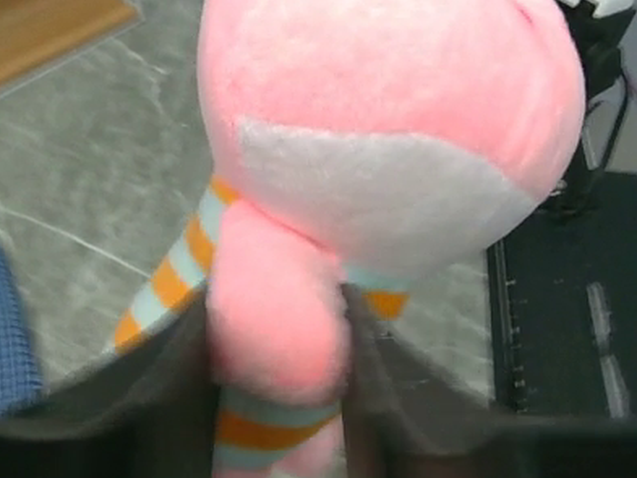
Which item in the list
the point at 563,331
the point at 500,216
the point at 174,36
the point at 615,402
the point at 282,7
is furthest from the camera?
the point at 174,36

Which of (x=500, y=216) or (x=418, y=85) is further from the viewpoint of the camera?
(x=500, y=216)

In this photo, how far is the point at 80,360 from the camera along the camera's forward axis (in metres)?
0.45

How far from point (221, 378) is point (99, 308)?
0.40 meters

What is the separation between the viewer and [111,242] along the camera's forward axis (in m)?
0.52

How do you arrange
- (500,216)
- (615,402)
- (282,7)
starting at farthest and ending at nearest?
(615,402)
(500,216)
(282,7)

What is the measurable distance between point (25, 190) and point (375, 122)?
520 millimetres

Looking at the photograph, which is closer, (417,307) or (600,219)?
(417,307)

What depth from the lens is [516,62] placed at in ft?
0.39

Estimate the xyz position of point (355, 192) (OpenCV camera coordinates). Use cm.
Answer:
(0.7, -0.9, 11.8)

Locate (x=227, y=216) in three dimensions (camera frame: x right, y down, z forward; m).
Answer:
(-0.019, -0.005, 0.133)

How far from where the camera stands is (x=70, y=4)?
713 millimetres

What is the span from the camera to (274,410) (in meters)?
0.12

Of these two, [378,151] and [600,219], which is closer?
[378,151]

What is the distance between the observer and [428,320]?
0.47 m

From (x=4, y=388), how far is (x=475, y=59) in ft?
1.35

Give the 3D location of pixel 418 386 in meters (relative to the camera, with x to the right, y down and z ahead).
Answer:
(0.014, 0.020, 0.086)

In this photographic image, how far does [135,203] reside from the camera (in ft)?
1.79

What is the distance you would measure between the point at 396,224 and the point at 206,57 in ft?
0.16

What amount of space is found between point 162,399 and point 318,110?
0.180ft

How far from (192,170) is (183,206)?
42mm

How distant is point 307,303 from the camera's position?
0.11m

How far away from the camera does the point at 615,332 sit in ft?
1.52
